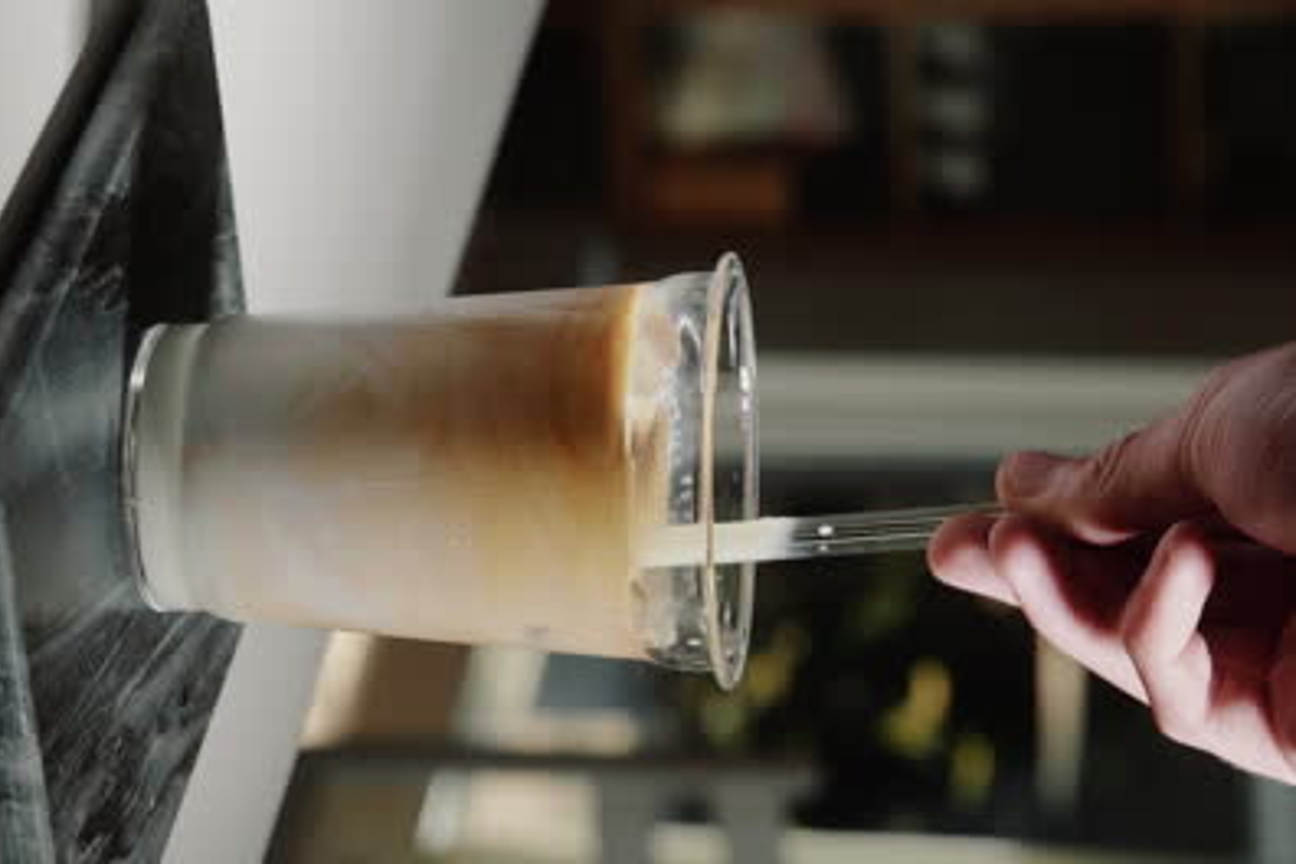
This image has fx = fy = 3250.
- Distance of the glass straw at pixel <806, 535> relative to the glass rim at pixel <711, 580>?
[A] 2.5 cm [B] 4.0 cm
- B
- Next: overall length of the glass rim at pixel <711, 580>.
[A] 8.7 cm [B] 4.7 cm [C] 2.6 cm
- A
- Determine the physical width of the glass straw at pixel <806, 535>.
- 0.8 cm
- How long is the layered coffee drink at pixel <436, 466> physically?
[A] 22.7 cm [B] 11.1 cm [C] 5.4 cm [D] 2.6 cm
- B
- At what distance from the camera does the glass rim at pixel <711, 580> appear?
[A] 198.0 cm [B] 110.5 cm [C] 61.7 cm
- C
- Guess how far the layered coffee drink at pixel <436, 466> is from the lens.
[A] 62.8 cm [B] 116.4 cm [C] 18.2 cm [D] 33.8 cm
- A
